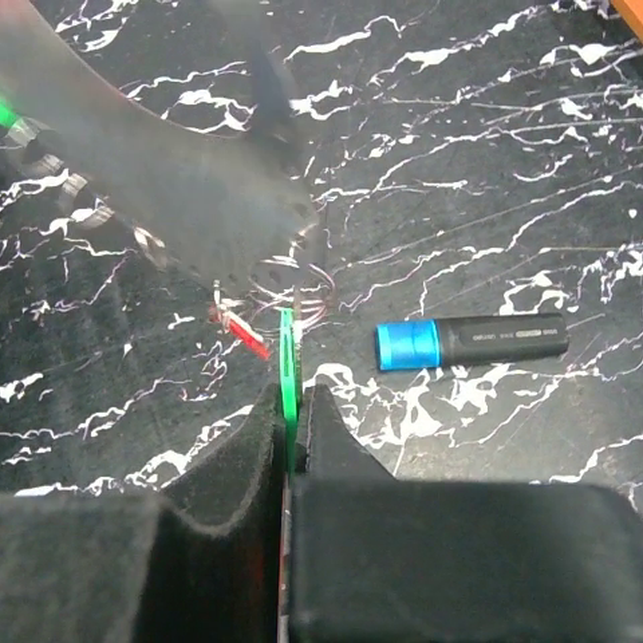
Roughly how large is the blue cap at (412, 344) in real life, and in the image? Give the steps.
Actual size ≈ 3.2 cm
Edge pixels: (379, 348), (437, 342)
Size in pixels = √((437 − 379)² + (348 − 342)²) = 58 px
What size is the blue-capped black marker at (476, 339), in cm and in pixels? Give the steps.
Actual size ≈ 10.5 cm
Edge pixels: (377, 347), (566, 333)
Size in pixels = √((566 − 377)² + (347 − 333)²) = 190 px
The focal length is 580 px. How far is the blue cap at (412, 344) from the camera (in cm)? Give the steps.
Distance = focal length × actual size ÷ size in pixels = 580 × 3.2 ÷ 58 = 32.0 cm
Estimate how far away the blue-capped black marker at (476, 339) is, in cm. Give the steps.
Distance = focal length × actual size ÷ size in pixels = 580 × 10.5 ÷ 190 = 32.1 cm
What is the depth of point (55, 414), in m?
0.332
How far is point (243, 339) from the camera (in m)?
0.338
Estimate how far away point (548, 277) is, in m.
0.342
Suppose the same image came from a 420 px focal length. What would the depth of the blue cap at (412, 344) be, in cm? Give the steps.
Distance = focal length × actual size ÷ size in pixels = 420 × 3.2 ÷ 58 = 23.2 cm
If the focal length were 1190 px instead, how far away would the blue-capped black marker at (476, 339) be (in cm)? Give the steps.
Distance = focal length × actual size ÷ size in pixels = 1190 × 10.5 ÷ 190 = 65.8 cm
